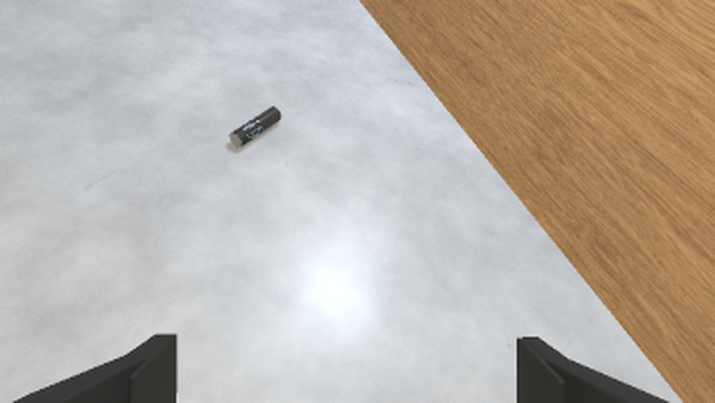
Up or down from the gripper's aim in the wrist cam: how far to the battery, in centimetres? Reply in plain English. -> Offset is 8.9 centimetres up.
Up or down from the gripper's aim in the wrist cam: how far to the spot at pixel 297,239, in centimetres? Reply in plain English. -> Offset is 0.5 centimetres up.
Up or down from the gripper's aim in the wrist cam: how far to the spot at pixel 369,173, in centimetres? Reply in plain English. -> Offset is 5.0 centimetres up.
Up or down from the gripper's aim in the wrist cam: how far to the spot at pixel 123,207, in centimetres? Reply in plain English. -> Offset is 2.9 centimetres up.
